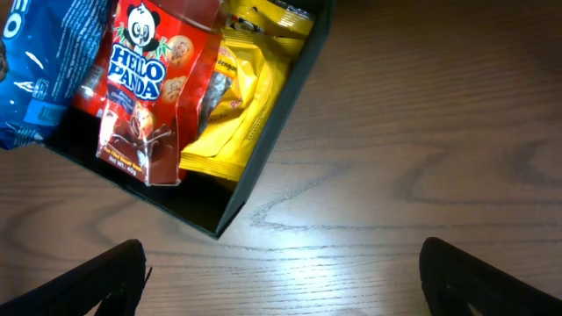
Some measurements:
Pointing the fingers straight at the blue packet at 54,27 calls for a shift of 144 millimeters to the left and 71 millimeters up.
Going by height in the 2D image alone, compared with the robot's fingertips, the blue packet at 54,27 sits higher.
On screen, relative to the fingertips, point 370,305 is lower.
